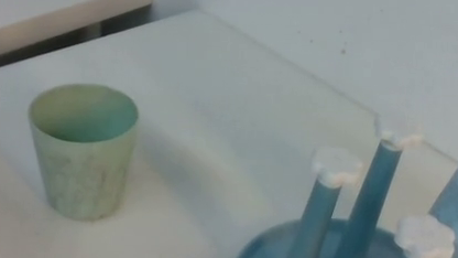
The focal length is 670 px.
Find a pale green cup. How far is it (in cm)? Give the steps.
Pixel: (83, 122)
Opposite edges: (83, 84), (83, 219)
Span in pixels = 219 - 84 = 135 px
True span ≈ 10.4 cm
Depth = focal length * true span / span in pixels = 670 * 10.4 / 135 = 51.6 cm
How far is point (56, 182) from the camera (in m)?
0.489
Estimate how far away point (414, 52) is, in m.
0.661
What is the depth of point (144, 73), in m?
0.699
